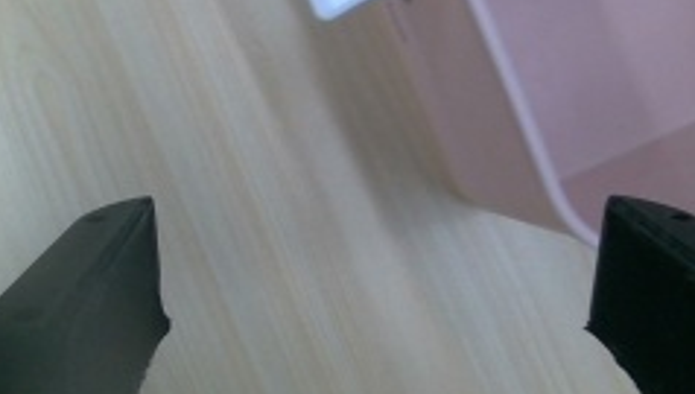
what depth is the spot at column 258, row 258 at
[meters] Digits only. 0.270
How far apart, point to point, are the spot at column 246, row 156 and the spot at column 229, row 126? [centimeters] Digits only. 1.4
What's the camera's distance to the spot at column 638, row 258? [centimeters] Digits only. 9.0
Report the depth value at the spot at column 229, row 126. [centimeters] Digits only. 26.7
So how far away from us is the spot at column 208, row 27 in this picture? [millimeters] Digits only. 264
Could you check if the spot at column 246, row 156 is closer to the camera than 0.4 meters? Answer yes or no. Yes
